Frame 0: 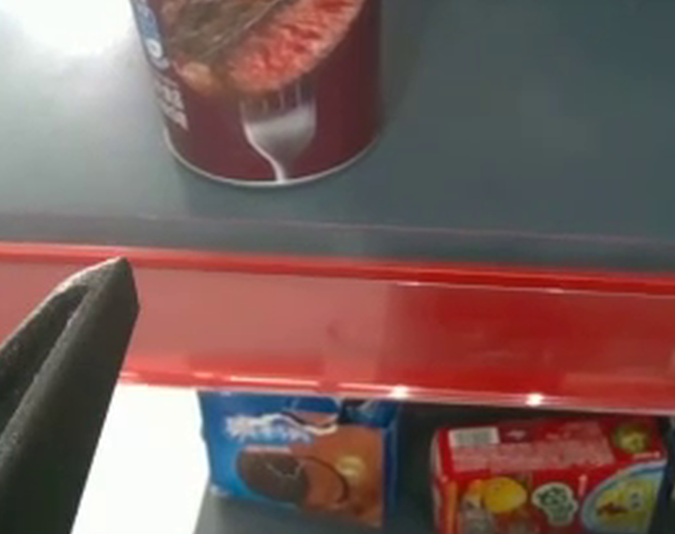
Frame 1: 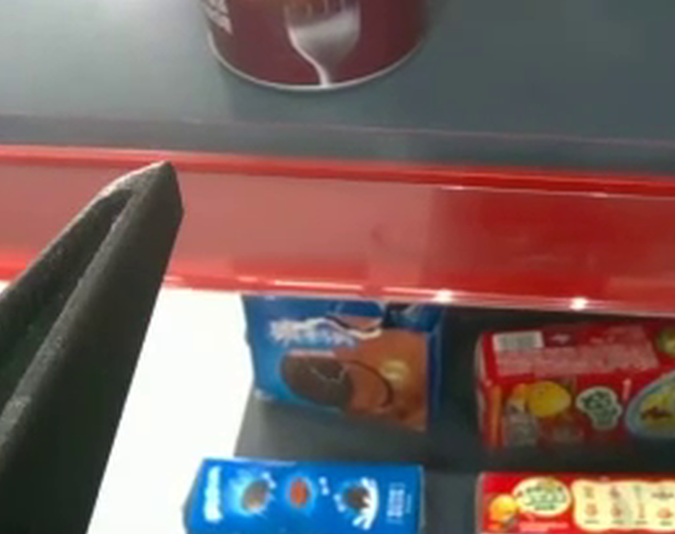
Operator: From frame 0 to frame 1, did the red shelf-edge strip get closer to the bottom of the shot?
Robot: No.
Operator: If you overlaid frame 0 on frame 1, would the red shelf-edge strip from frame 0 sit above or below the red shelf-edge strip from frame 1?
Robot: Below.
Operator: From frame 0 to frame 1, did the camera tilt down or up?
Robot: Down.
